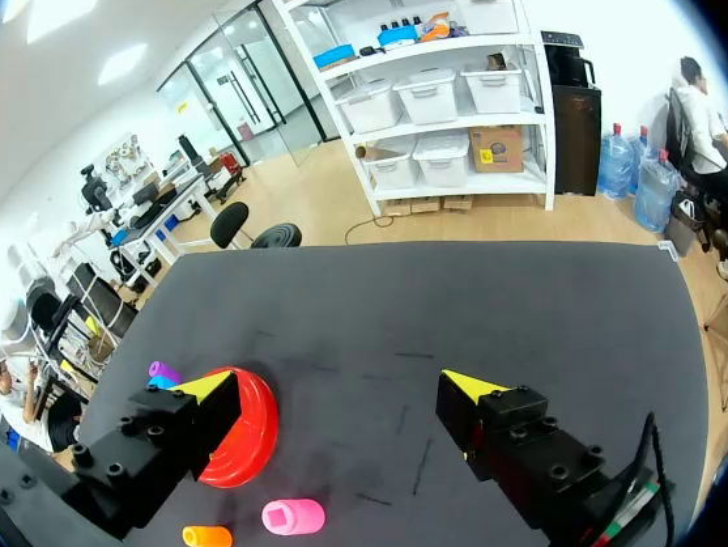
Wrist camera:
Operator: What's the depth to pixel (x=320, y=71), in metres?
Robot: Roughly 1.16 m
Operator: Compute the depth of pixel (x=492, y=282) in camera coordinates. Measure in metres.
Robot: Roughly 0.32 m
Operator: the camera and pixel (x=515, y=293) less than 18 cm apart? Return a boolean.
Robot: False
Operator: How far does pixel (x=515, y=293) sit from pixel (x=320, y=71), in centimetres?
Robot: Roughly 145 cm
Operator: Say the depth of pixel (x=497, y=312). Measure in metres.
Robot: Roughly 0.29 m
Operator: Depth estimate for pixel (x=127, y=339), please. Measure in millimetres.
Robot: Roughly 542 mm
